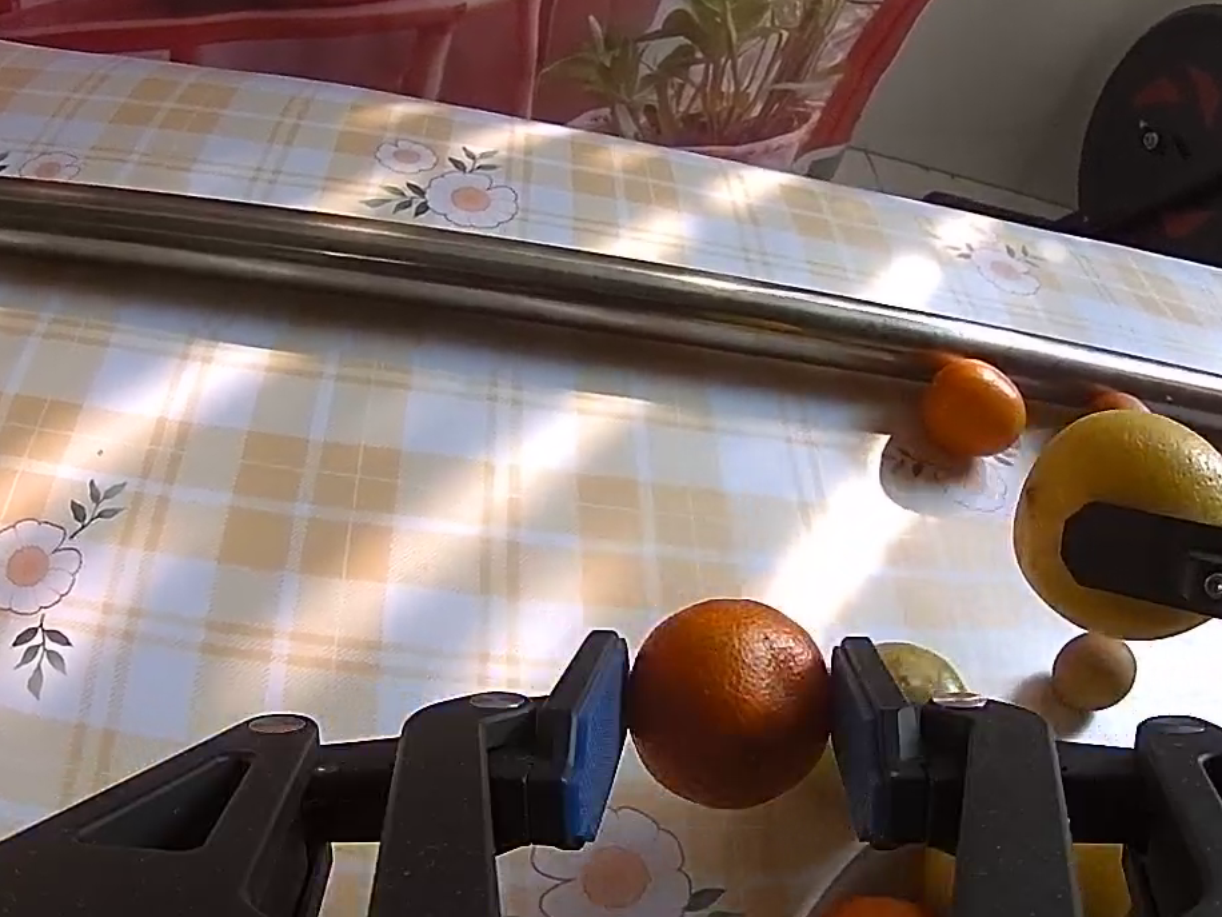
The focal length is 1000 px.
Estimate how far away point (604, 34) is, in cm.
78.5
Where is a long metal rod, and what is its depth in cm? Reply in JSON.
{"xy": [100, 224], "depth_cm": 28.7}
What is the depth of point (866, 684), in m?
0.12
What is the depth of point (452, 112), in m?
0.44
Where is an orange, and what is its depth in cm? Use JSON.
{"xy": [730, 688], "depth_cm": 13.4}
